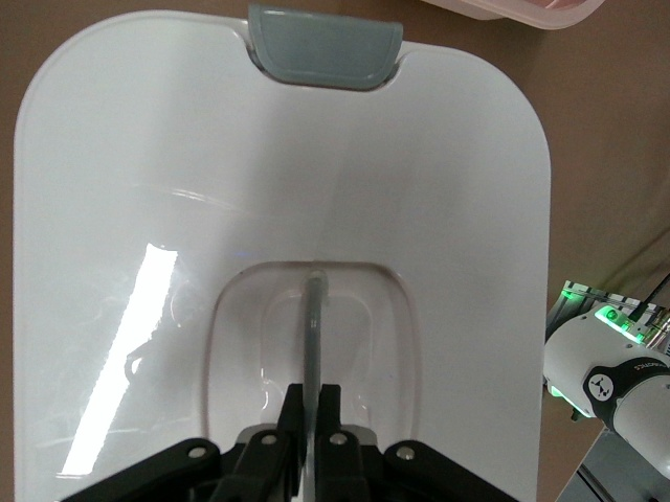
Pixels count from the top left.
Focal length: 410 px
1. How much distance separates the camera from the point at column 506, row 290? In centimeters, please. Answer in JSON.
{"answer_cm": 19.3}
2. what is distance of the point at column 155, row 481 to the camera
In centimeters, please. Answer in JSON.
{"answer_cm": 9.7}
3. What's the spatial distance between the point at column 505, row 109 and the point at column 573, row 144? In centimeters, please. Answer in JSON.
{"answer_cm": 44.8}
4. I want to know how far the point at column 506, row 290 is from the point at column 155, row 481. In centimeters, please. Answer in JSON.
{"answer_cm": 16.2}
5. what depth is the point at column 505, row 109 at
In centimeters, please. Answer in JSON.
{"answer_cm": 18.2}
6. Determine whether the point at column 573, row 144 or the point at column 114, row 33 is closer to the camera. Answer in JSON.
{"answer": "point at column 114, row 33"}
7. Quick check: how far is the point at column 328, row 139 from the point at column 267, row 53? In centimeters, please. Answer in JSON.
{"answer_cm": 4.1}
8. What is the depth value of the point at column 328, row 139? In centimeters, please. Answer in JSON.
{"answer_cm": 17.4}
